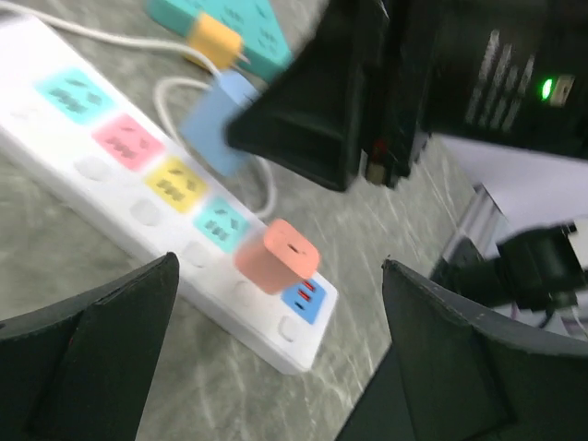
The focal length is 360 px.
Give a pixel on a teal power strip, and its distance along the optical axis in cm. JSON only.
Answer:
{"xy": [231, 13], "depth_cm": 35.5}

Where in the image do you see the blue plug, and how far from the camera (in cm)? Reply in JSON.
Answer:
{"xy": [219, 124], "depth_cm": 19.9}

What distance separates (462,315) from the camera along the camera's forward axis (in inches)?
3.44

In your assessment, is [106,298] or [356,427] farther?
[356,427]

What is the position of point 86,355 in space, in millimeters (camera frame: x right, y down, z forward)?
(-49, 32, 85)

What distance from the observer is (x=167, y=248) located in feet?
0.750

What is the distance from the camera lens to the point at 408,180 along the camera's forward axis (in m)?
0.518

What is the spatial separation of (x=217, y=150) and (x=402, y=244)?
30.3cm

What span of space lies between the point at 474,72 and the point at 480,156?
60.8cm

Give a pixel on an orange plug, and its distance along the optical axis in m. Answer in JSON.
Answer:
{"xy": [277, 258], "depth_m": 0.227}

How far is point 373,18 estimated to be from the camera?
0.122 m

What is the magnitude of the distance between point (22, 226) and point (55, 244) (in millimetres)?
20

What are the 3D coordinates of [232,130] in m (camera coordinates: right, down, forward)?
(-0.033, -0.047, 0.190)

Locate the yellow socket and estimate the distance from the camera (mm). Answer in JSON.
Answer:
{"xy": [170, 179], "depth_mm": 250}

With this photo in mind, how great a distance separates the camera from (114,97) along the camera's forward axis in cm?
24.8

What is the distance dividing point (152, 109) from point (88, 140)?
0.288 ft

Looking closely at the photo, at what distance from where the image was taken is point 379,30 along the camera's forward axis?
0.405 feet

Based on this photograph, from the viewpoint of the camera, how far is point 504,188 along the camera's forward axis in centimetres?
66.9

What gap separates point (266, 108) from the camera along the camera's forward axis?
0.572 feet

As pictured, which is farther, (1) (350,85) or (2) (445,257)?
(2) (445,257)

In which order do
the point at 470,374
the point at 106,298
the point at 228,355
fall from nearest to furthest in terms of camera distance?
the point at 470,374
the point at 106,298
the point at 228,355
